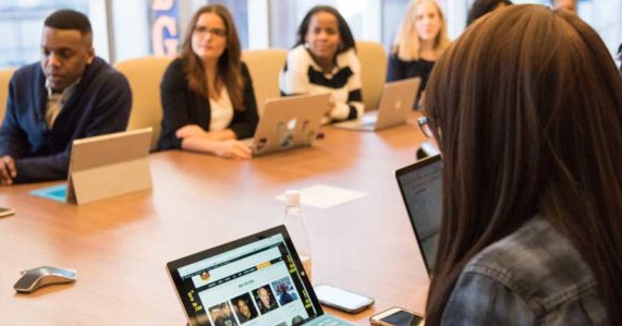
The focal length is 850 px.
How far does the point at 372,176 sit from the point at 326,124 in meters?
1.14

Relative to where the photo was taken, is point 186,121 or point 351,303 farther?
point 186,121

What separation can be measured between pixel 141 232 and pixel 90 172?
0.41m

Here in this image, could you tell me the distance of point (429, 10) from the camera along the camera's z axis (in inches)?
193

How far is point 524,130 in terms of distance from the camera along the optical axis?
103 centimetres

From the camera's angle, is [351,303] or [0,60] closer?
[351,303]

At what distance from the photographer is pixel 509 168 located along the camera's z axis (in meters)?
1.05

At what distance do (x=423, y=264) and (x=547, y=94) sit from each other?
3.42ft

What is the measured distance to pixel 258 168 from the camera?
122 inches

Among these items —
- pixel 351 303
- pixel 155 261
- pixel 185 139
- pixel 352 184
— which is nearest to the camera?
pixel 351 303

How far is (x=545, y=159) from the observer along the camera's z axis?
1.03m

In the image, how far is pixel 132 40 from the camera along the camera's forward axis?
542cm

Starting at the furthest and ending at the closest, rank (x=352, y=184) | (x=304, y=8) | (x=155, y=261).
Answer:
(x=304, y=8) → (x=352, y=184) → (x=155, y=261)

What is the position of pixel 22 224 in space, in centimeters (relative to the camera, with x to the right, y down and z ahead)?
(-82, 17, 241)

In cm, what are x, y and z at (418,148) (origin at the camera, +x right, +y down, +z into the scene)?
(42, -6, 330)

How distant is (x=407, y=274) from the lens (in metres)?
1.95

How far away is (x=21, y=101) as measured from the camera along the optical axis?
3170 mm

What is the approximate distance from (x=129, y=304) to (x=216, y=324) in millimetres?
380

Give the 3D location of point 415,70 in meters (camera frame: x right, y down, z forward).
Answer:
(0.60, -0.53, 4.86)

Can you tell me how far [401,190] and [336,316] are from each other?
12.5 inches

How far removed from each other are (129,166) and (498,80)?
1891 mm

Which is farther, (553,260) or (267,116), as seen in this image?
(267,116)

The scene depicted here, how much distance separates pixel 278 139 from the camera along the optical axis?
3.35m
